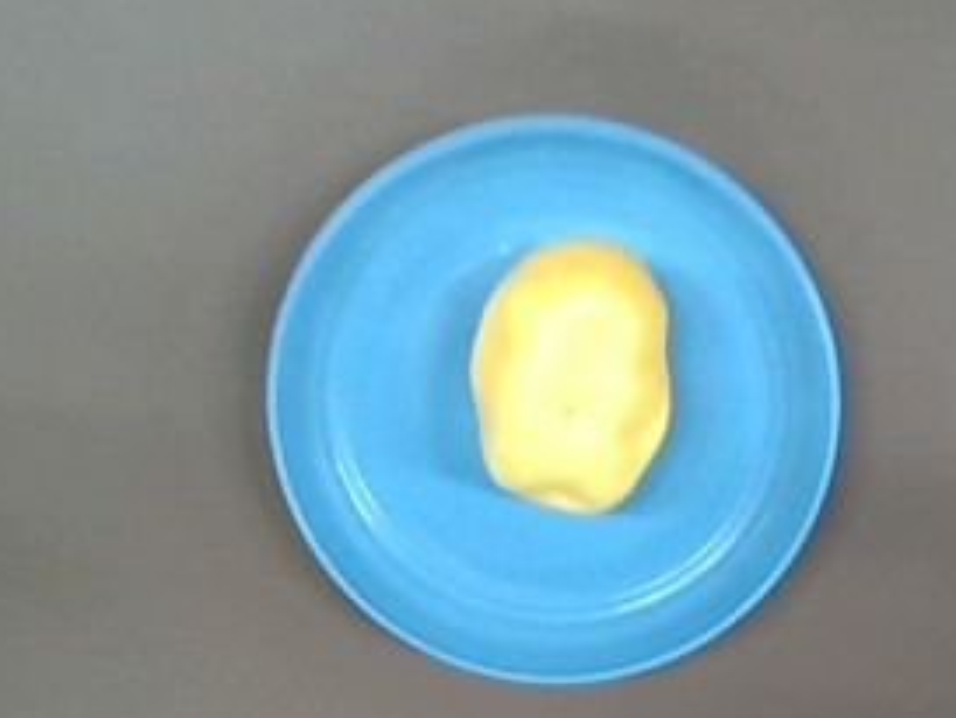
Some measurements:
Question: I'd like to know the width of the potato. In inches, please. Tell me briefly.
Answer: Something like 2.6 inches.

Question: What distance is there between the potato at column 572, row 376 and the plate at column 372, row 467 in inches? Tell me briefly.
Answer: ~3.7 inches

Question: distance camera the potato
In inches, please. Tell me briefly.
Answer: The camera is 17.3 inches from the potato.

